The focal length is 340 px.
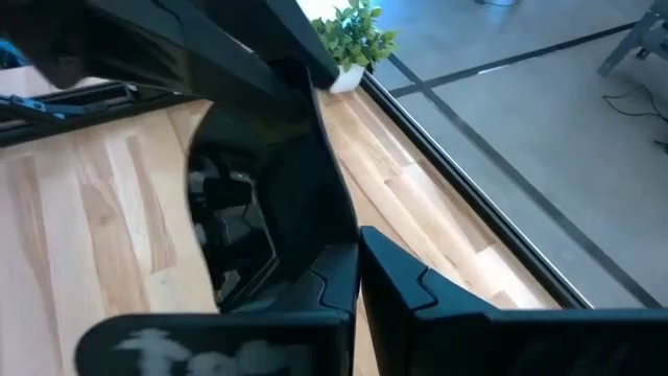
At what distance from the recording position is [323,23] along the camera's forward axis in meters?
0.55

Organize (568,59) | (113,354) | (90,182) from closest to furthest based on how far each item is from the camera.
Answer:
(113,354) → (90,182) → (568,59)

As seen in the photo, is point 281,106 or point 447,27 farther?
point 447,27

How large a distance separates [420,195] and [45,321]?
1.598 ft

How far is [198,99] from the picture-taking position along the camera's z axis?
59.0 centimetres

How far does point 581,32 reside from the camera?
2848mm

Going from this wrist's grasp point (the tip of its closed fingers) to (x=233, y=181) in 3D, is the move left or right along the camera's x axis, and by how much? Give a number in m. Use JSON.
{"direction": "left", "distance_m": 0.053}

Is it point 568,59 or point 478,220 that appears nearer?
point 478,220

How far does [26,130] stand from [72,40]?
1.795ft

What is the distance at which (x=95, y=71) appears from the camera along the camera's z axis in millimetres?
108

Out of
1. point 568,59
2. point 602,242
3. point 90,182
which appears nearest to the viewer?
point 90,182

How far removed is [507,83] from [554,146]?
1.901 ft

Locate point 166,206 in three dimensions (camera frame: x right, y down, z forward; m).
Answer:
(-0.226, 0.028, 0.459)

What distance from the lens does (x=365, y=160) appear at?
55.3 cm

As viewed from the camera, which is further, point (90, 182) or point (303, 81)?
point (90, 182)

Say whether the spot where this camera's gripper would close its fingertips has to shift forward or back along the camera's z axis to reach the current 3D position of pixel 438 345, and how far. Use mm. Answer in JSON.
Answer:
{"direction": "back", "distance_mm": 56}

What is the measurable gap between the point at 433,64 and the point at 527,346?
2506 mm

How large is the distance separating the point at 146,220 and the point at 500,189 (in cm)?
166.4

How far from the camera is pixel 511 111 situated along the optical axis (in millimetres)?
2103

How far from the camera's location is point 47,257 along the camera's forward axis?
398 mm

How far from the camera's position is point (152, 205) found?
17.99 inches

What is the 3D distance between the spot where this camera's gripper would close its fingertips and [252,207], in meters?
0.06

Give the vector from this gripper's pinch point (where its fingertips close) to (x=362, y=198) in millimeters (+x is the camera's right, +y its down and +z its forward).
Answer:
(33, 1, 399)

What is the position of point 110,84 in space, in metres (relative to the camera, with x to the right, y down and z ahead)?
(-0.368, -0.167, 0.556)

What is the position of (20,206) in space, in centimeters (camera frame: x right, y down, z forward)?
(-40.1, 2.6, 43.2)

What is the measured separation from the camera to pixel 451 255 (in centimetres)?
46.9
